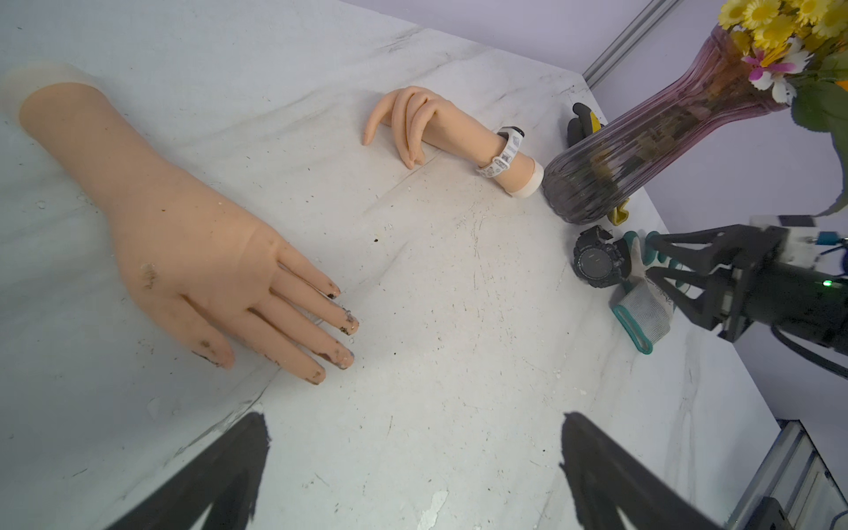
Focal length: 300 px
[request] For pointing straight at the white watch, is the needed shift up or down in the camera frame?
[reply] Up
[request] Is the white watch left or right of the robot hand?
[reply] Right
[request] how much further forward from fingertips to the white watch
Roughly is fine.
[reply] 28 cm
